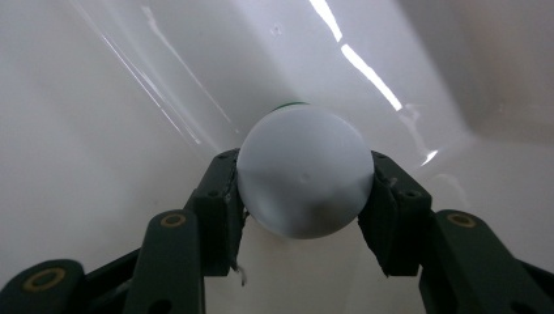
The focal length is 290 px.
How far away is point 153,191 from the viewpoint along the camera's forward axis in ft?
0.551

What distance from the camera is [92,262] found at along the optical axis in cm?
18.5

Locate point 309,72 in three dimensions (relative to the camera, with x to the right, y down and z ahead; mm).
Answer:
(17, -43, 147)

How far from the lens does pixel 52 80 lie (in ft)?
0.501

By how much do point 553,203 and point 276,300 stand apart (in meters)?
0.155

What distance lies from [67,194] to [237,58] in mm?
132

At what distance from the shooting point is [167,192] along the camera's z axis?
0.168m

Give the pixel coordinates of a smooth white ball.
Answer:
(303,172)

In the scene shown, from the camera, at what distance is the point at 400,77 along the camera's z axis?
0.477 ft

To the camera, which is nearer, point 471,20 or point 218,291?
point 471,20

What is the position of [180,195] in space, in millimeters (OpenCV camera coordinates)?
(-56, 23, 168)

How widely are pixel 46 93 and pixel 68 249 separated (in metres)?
0.099

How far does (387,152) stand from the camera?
6.14 inches

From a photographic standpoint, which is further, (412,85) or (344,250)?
(344,250)

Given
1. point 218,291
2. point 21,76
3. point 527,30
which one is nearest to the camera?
point 527,30

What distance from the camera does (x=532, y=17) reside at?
127mm

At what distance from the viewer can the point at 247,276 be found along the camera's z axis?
18.5cm

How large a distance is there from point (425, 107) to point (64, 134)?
0.656ft
